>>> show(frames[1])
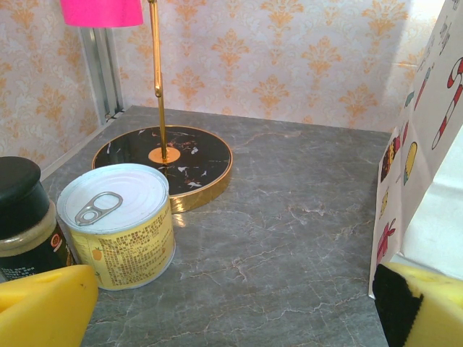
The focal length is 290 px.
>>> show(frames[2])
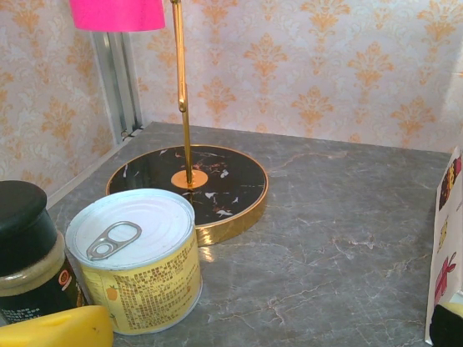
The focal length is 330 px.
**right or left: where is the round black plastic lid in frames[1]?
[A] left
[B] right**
A

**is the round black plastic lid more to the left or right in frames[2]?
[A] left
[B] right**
A

